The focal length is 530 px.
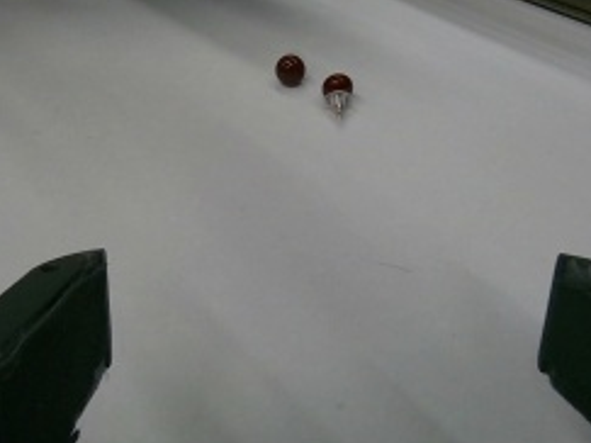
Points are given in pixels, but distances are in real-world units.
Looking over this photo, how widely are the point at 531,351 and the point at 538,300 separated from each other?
0.016 meters

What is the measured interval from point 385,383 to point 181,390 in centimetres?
5.1

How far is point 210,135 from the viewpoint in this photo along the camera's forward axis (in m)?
0.194

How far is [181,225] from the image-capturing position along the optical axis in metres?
0.166

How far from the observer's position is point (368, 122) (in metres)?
0.194

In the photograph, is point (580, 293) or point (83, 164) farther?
point (83, 164)

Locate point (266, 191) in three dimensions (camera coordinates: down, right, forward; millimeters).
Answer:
(-10, -10, 175)

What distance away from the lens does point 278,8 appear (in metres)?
0.249

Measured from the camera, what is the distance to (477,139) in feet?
0.610

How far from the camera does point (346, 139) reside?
18.9cm

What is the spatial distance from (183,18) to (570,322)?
219mm

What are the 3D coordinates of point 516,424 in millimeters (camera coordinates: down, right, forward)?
(47, 52, 124)

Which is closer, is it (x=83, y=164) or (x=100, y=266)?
(x=100, y=266)

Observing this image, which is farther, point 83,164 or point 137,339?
point 83,164

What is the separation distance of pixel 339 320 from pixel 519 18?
0.560ft

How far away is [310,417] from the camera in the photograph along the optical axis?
126 millimetres

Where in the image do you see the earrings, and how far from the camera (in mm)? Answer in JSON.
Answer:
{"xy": [290, 71], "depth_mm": 204}

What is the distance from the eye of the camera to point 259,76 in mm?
215
